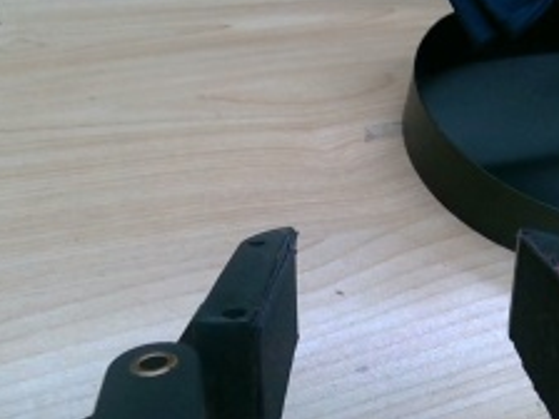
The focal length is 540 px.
Q: Is the spot at pixel 465,240 in front of the spot at pixel 180,110, as seen from the camera?
A: Yes
Q: Next, the distance between the spot at pixel 482,258 and the spot at pixel 450,43. (in centimetres) No need to be exact. Digits only.
A: 13
Q: depth of the spot at pixel 265,213
(in centimetres) No need to be exact. Digits only.
A: 22
Q: For the spot at pixel 432,98 and the spot at pixel 482,258, how much farther from the camera is the first? (in centimetres) No need to be exact. Digits only.
A: 6
Q: Compute the depth difference, the spot at pixel 450,43 minus the spot at pixel 348,412. (in centimetres) No need to be exact. Digits only.
A: 11
